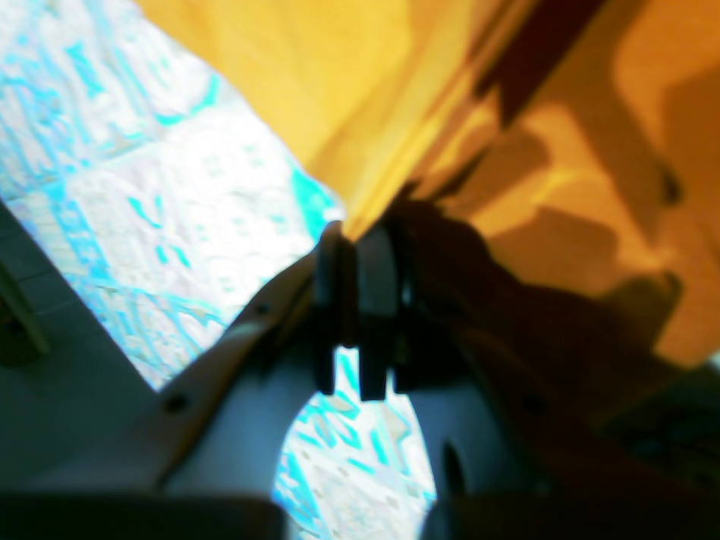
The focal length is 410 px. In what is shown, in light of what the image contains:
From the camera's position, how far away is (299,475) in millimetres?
265

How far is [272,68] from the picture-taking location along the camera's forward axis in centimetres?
12.5

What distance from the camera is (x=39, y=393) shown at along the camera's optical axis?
1.565 m

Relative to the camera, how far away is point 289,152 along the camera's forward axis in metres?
0.140

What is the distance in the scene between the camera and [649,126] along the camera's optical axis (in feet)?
0.236

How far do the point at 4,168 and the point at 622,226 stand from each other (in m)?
0.557

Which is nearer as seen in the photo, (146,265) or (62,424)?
(146,265)

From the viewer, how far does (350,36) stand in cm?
10.3

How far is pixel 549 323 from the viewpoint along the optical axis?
0.332 feet

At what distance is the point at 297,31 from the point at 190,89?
0.243ft

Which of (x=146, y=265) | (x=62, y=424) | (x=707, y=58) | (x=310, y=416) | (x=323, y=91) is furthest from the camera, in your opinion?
(x=62, y=424)

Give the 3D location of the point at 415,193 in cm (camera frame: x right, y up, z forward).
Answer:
(1.4, 1.9, 10.3)

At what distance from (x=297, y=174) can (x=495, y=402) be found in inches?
4.22

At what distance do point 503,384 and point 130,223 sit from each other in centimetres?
27.2

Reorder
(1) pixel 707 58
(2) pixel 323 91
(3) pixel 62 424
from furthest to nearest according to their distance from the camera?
(3) pixel 62 424 > (2) pixel 323 91 > (1) pixel 707 58

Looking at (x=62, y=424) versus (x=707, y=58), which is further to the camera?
(x=62, y=424)

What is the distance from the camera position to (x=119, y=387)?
164.8cm

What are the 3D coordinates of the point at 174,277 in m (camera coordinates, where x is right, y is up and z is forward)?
(-0.116, -0.005, 0.259)

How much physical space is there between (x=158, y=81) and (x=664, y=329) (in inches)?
7.87

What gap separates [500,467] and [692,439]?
0.066 meters

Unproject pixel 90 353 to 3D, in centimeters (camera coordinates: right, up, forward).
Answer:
(-109.3, -33.8, 167.7)

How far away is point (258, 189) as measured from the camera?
0.541 ft

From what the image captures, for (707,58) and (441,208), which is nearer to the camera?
(707,58)
